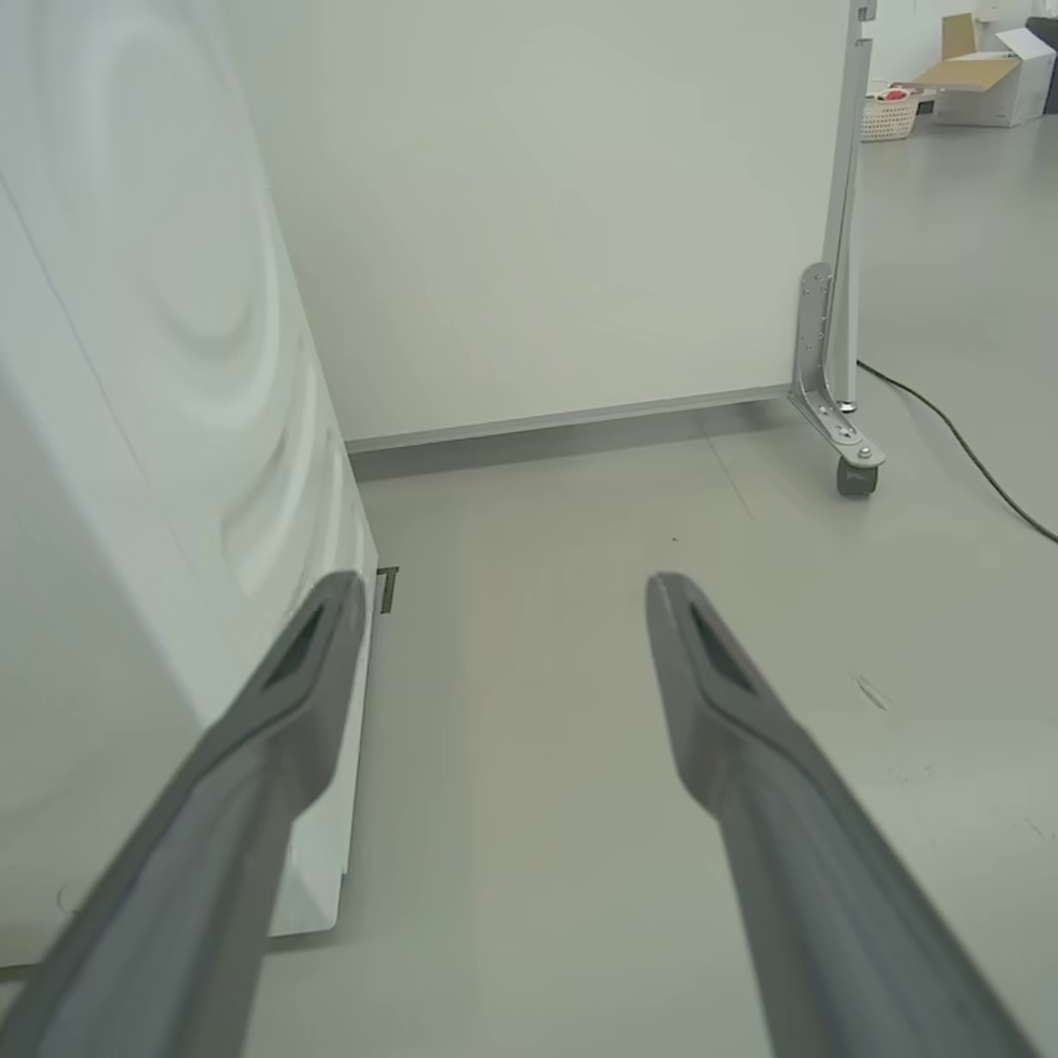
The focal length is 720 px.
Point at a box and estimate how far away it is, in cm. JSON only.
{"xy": [989, 85], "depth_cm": 222.9}
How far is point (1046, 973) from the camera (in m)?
0.421
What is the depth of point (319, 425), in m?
0.651
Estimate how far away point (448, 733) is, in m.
0.638
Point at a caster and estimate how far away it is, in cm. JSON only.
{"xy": [853, 475], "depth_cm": 79.5}
